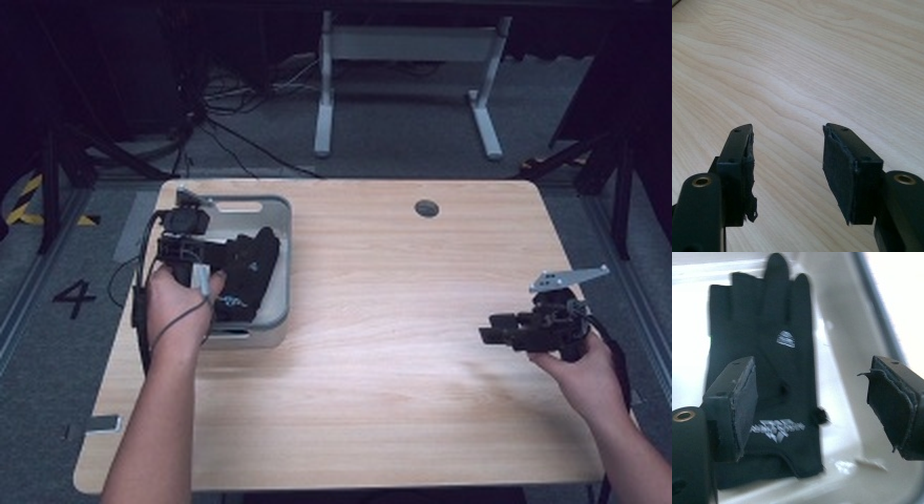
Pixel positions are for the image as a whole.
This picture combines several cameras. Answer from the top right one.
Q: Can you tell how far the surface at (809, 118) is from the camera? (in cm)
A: 19.8 cm
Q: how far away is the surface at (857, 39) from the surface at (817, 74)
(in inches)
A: 2.1 in
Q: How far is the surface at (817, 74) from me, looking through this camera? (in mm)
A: 217 mm
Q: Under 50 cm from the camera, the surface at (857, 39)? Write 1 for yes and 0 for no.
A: 1
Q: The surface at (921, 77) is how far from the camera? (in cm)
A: 20.1 cm
